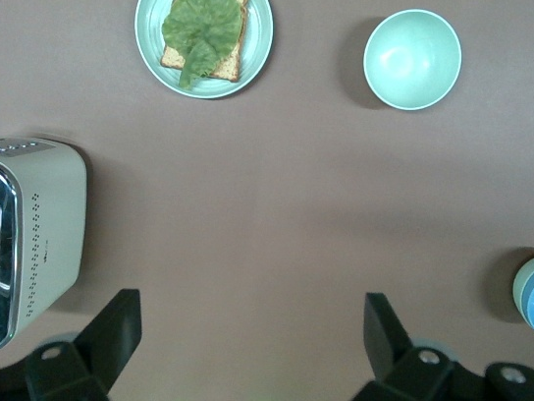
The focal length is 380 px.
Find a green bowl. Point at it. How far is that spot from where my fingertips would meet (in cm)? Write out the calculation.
Where the fingertips would meet: at (253, 313), depth ≈ 16.4 cm
Green bowl: at (412, 56), depth ≈ 56.5 cm
Ahead = object depth - fingertip depth = 56.5 - 16.4 = 40.1 cm
Right of the fingertips ≈ 21.3 cm
Down from the fingertips ≈ -23.0 cm
Straight-line distance = sqrt(ahead^2 + right^2 + down^2) = sqrt(40.1^2 + 21.3^2 + (-23.0)^2) = 50.9 cm
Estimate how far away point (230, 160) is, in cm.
60.5
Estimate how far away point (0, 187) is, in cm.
43.1
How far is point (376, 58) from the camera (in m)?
0.558
